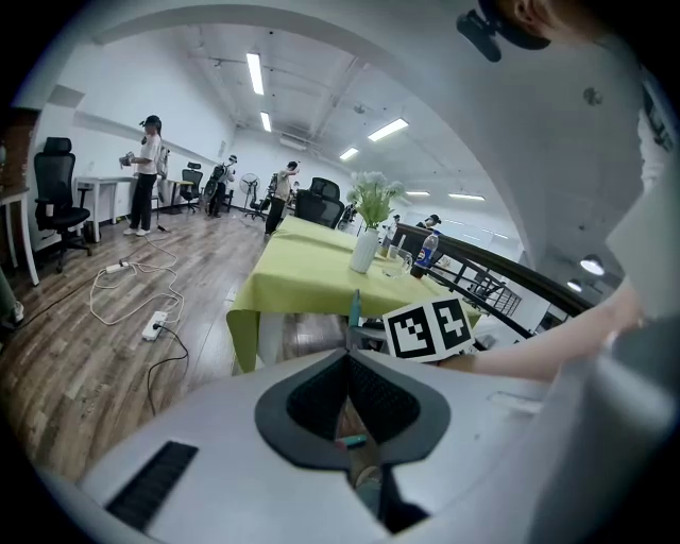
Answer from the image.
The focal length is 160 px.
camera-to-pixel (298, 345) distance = 3.3 feet
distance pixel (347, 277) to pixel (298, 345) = 2.9 feet
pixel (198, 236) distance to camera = 6.6 feet
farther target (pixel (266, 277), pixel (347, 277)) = pixel (347, 277)
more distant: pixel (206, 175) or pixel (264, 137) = pixel (264, 137)
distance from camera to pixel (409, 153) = 12.4 feet
